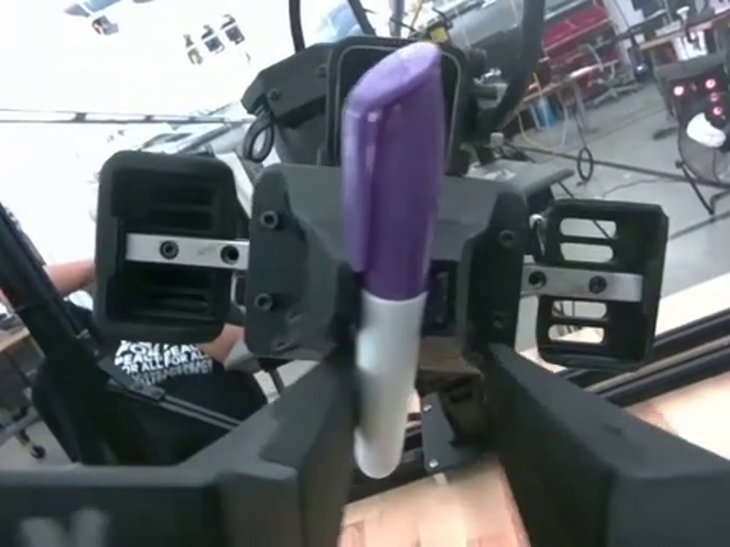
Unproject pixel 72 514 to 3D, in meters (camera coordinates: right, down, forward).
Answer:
(-0.022, 0.018, 0.037)

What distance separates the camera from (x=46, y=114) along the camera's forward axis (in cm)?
358.4

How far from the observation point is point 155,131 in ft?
13.070

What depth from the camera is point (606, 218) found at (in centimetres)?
17.0

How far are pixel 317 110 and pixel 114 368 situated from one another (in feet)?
1.389

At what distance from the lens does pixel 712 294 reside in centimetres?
58.5

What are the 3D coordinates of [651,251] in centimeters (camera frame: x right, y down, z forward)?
(9.5, -0.7, 16.2)

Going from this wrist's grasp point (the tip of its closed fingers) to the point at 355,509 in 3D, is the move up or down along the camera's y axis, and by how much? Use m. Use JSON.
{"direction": "down", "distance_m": 0.240}

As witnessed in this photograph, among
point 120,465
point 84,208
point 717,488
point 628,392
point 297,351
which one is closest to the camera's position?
point 717,488

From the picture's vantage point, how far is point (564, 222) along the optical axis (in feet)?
0.576

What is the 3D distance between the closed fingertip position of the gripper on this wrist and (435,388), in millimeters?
429

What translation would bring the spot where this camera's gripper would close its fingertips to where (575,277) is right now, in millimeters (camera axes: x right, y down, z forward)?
(58, -18, 55)

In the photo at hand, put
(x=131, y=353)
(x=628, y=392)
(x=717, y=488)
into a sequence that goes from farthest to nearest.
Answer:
(x=131, y=353), (x=628, y=392), (x=717, y=488)

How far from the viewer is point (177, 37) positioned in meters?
3.844

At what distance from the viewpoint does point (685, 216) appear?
2.824 m

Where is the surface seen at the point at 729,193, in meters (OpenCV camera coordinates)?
(2.135, -0.468, 2.838)

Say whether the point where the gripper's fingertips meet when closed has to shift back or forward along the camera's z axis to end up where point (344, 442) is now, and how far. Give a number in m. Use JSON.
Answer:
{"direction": "back", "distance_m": 0.023}

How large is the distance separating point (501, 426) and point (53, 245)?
418.4 centimetres

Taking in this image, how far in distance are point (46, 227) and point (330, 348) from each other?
4.205 metres

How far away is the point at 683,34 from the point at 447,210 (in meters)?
4.844

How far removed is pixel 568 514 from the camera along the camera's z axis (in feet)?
0.225

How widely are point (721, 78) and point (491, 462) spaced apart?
4.111 metres

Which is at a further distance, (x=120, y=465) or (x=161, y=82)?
(x=161, y=82)

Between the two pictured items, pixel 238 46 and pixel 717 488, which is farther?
pixel 238 46

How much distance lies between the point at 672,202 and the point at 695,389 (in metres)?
3.091

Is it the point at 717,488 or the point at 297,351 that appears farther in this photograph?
the point at 297,351

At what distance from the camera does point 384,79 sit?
0.073 meters
